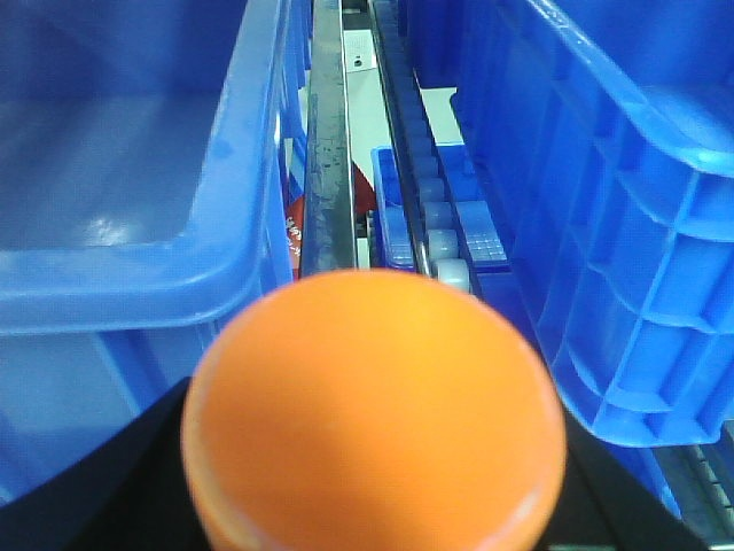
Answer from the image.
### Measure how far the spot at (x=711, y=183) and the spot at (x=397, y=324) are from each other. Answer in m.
It comes to 0.155 m.

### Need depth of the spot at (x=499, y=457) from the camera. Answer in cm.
6.9 cm.

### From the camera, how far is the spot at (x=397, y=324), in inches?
I'd estimate 3.1 in.

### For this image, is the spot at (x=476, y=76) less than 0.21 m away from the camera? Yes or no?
No

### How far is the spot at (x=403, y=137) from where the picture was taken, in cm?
I'd say 51.9 cm.

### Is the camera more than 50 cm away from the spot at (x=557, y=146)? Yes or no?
No

